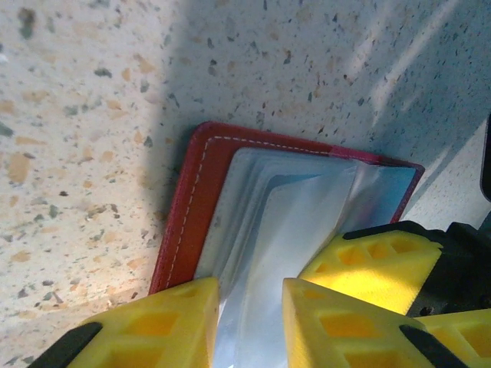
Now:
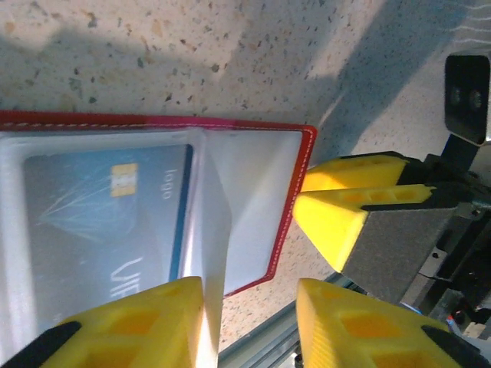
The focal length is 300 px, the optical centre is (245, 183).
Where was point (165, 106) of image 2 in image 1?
[316, 137]
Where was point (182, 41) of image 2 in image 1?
[345, 76]
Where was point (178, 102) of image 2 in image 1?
[326, 134]
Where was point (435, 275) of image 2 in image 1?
out of view
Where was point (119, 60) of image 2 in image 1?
[296, 95]
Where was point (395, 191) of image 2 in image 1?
out of view
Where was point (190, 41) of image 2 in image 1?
[350, 76]
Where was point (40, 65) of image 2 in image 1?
[241, 99]
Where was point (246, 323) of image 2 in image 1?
hidden
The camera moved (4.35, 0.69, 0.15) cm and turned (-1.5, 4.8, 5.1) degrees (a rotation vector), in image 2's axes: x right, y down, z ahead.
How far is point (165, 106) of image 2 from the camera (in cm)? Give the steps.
Match in image 1: (316, 137)
Lens distortion: small
Without the rotation = (316, 137) rotated by (1.5, -4.8, -5.1) degrees = (286, 125)
Disparity in x = 286 − 165 = 121 px
Pixels from centre = 286 − 245 = 41 px
Depth = (focal length × move right − pixels from centre × move ahead) / disparity = (300 × 4.35 − 41 × 0.15) / 121 = (1305 − 6.15) / 121 = 1298.85 / 121 = 10.7 cm
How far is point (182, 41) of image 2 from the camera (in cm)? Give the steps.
Match in image 1: (345, 76)
Lens distortion: small
Without the rotation = (345, 76) rotated by (1.5, -4.8, -5.1) degrees = (309, 62)
Disparity in x = 309 − 182 = 127 px
Pixels from centre = 309 − 245 = 64 px
Depth = (focal length × move right − pixels from centre × move ahead) / disparity = (300 × 4.35 − 64 × 0.15) / 127 = (1305 − 9.6) / 127 = 1295.4 / 127 = 10.2 cm
